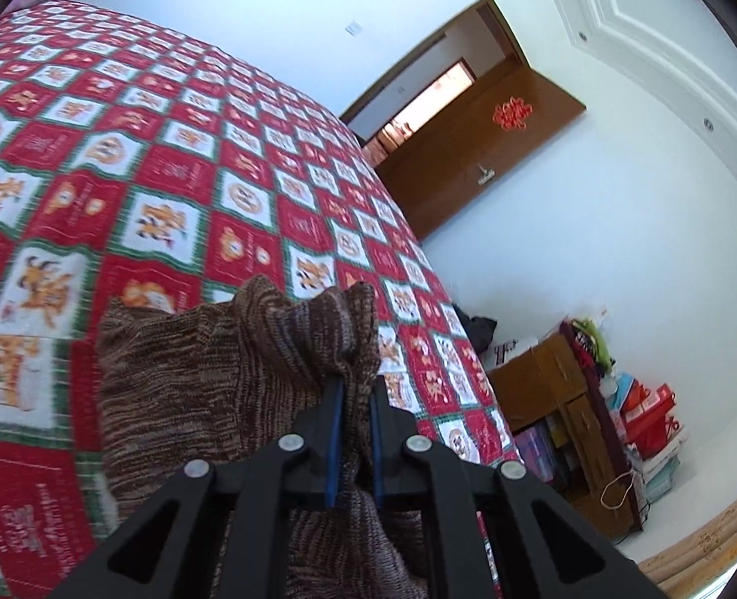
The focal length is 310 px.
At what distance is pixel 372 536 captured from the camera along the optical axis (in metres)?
0.08

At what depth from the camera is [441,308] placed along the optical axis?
632 millimetres

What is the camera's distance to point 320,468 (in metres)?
0.07

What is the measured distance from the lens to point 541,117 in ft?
5.85

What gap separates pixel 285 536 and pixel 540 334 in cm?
205.9

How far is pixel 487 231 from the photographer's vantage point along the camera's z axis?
2.11 meters

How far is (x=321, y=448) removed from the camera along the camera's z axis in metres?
0.08

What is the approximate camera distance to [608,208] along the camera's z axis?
59.77 inches

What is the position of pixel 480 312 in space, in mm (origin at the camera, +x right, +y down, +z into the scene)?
(797, 92, 2070)

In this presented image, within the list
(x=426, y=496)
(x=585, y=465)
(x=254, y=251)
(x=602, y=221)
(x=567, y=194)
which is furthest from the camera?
(x=567, y=194)

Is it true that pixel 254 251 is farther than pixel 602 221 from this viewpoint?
No

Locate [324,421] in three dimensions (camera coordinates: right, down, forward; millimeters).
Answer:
(-13, 37, 88)

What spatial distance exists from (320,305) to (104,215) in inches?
8.99

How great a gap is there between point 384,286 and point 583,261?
1781 mm

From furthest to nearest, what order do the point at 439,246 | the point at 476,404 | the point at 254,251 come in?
the point at 439,246 > the point at 476,404 > the point at 254,251

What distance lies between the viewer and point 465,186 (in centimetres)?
217.3

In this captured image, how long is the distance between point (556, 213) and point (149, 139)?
7.253 feet

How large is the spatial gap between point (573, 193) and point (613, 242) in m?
0.45

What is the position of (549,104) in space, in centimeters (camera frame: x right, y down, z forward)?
(143.9, -153.7, 173.4)

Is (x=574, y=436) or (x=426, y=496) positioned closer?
(x=426, y=496)

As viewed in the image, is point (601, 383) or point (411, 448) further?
point (601, 383)

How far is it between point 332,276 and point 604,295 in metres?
1.86

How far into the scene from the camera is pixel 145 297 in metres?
0.19
